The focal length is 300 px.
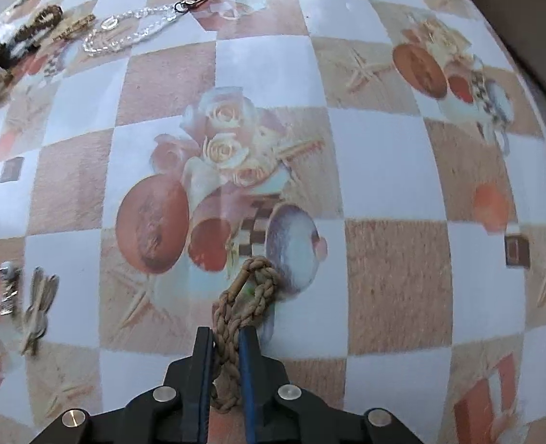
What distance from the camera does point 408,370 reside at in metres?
0.127

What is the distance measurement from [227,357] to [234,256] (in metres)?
0.047

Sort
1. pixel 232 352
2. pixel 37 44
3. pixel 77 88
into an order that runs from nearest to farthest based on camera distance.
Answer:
pixel 232 352
pixel 77 88
pixel 37 44

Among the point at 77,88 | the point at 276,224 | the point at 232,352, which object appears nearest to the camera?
the point at 232,352

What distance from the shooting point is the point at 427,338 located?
131mm

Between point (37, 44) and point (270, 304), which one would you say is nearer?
point (270, 304)

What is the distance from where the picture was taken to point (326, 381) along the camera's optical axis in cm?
12.6

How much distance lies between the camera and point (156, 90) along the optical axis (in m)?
0.166

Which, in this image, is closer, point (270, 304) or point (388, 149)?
point (270, 304)

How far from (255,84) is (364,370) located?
167 millimetres

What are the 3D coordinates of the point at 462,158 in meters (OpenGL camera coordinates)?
(0.119, 0.043, -0.155)

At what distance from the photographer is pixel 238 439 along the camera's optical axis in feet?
0.386

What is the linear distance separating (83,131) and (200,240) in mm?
114

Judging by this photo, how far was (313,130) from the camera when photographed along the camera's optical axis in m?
0.157

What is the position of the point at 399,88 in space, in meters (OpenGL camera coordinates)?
(0.084, 0.087, -0.167)

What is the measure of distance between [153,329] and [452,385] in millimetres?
166

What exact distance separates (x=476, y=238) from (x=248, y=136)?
14.2 centimetres

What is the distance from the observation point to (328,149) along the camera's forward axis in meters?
0.155

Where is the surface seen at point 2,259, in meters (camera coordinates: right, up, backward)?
(-0.183, -0.019, -0.138)

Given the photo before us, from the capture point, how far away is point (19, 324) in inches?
5.04

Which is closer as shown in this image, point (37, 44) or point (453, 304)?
point (453, 304)

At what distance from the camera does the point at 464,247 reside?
142 mm

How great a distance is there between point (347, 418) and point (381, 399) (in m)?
0.076
